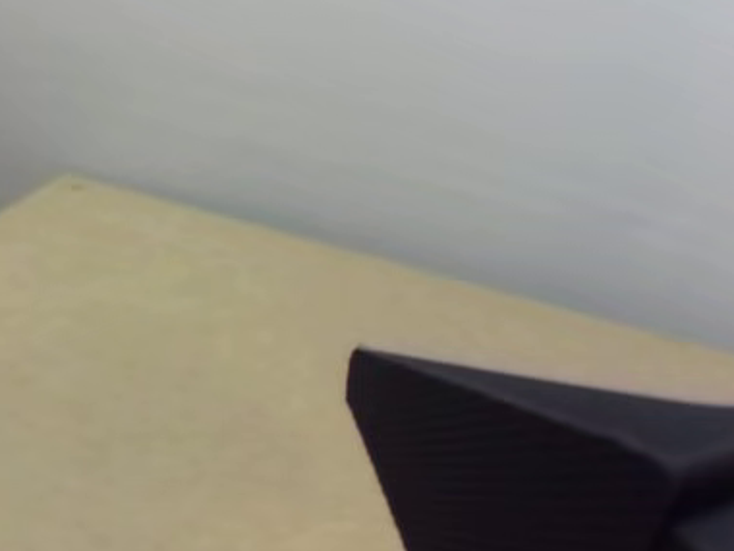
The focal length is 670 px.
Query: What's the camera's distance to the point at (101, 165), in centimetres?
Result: About 57.1 centimetres
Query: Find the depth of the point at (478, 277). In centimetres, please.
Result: About 62.5 centimetres
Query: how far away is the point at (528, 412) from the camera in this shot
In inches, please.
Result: About 2.8 inches
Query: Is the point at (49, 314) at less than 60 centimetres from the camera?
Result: Yes
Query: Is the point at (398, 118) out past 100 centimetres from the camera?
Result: No
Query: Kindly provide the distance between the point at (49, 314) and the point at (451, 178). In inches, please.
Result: About 15.3 inches
